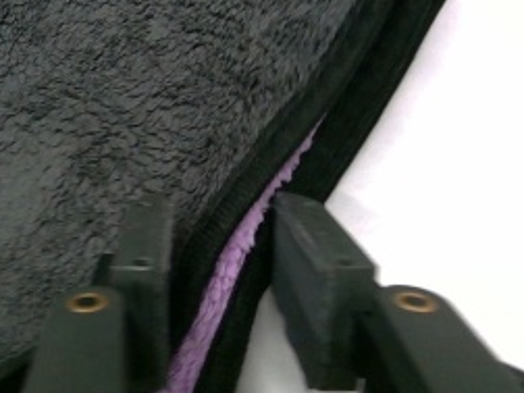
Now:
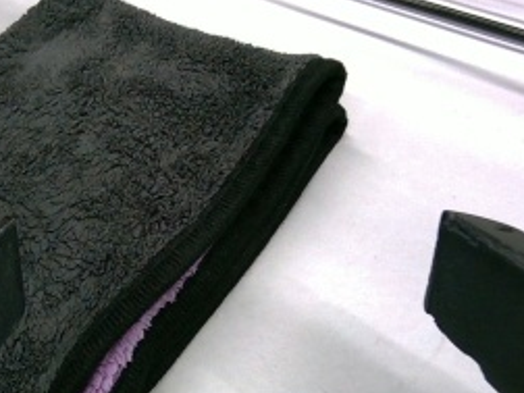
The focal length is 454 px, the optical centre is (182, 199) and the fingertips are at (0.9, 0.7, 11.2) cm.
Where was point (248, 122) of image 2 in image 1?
out of view
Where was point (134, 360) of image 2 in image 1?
[256, 244]
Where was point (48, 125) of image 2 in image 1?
[110, 16]
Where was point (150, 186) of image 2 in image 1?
[243, 58]
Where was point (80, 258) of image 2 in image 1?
[175, 149]
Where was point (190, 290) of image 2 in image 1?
[306, 165]
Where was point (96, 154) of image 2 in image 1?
[172, 38]
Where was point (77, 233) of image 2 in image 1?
[167, 123]
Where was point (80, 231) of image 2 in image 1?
[169, 121]
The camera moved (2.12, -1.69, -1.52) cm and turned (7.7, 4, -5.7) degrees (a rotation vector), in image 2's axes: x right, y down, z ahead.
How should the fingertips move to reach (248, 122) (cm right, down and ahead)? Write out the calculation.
Same point in image 1: out of view, so can't triangulate
Depth by eye: about 14.7 cm
Right of the camera = (x - centre x) * depth / focal length = (248 - 182) * 14.7 / 454 = 2.1 cm
Down from the camera = (y - centre y) * depth / focal length = (122 - 199) * 14.7 / 454 = -2.5 cm
Offset = (right, down, depth) - fingertips = (2.1, -2.5, 14.7) - (0.9, 0.7, 11.2) = (1.2, -3.2, 3.5) cm
If I closed now, would that point be between the fingertips? no
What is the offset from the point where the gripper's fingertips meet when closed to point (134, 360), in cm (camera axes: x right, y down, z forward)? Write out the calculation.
Same point in image 1: (256, 244)
Lens distortion: small
Without the rotation = (256, 244) rotated by (-7.7, -4, 5.7) degrees = (217, 312)
Shift in x = 217 - 134 = 83 px
Pixels from centre = 217 - 182 = 35 px
Depth = (focal length * move right - pixels from centre * move ahead) / shift = (454 * 2.12 - 35 * (-1.52)) / 83 = (962.48 - (-53.2)) / 83 = 1015.68 / 83 = 12.2 cm
Right of the camera = (x - centre x) * depth / focal length = (134 - 182) * 12.2 / 454 = -1.3 cm
Down from the camera = (y - centre y) * depth / focal length = (360 - 199) * 12.2 / 454 = 4.3 cm
Offset = (right, down, depth) - fingertips = (-1.3, 4.3, 12.2) - (0.9, 0.7, 11.2) = (-2.2, 3.6, 1.0) cm
If I closed now, would that point be between the fingertips? no
